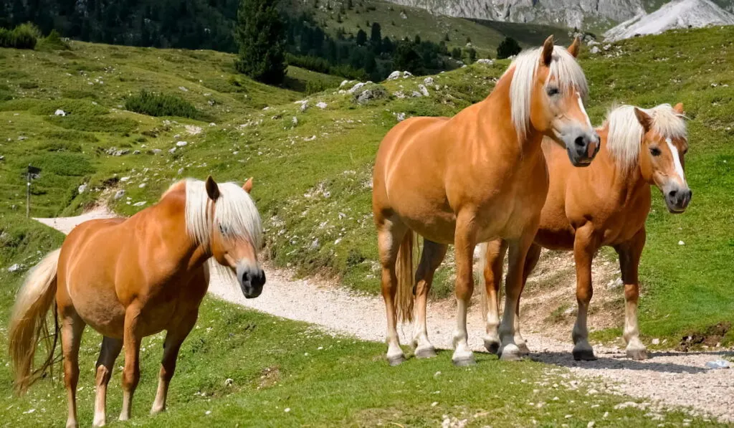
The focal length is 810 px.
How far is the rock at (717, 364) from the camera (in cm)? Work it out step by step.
Endpoints: (706, 364), (732, 364)
Physical span ≈ 30.4 cm
Apparent span = 732 - 706 = 26 px
Depth = focal length × physical span / apparent span = 810 × 30.4 / 26 = 947.1 cm
